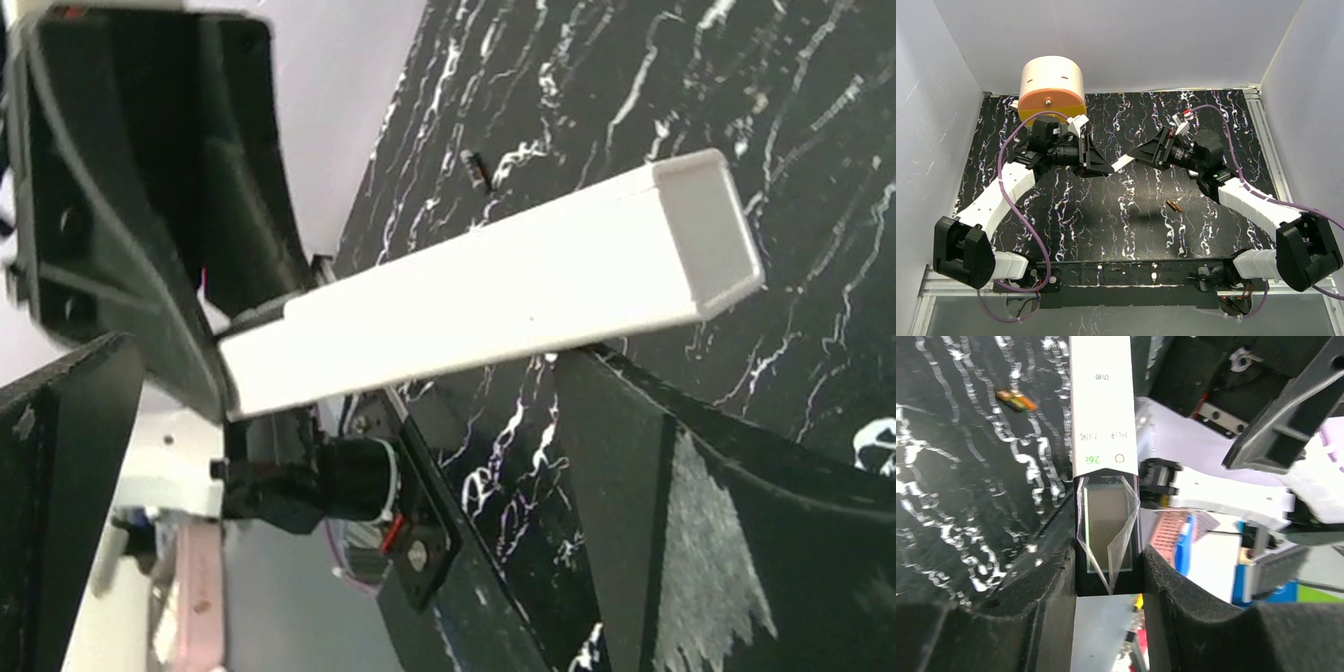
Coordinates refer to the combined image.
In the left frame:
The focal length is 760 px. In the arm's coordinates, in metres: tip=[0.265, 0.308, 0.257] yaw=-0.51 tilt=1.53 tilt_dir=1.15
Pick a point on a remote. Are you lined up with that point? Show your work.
Remote: pixel (482, 296)
Where the gripper would land if lowered straight down: (383, 357)
Offset right in the image ~ 0.028 m
Offset up in the image ~ -0.001 m
Image right, in the arm's axes = (cos(yaw), sin(yaw)) = (cos(-0.51), sin(-0.51)) = (0.873, -0.488)
Image up, in the arm's axes = (-sin(yaw), cos(yaw)) = (0.488, 0.873)
Move = offset right * image right + offset up * image up = 0.028 * (0.873, -0.488) + (-0.001) * (0.488, 0.873) = (0.024, -0.015) m
Target = tip + move = (0.265, 0.308) + (0.024, -0.015) = (0.289, 0.293) m
Distance to move = sqrt(0.024**2 + (-0.015)**2) = 0.028 m
Lined up (within 0.02 m)? 0.028 >= 0.02, so no
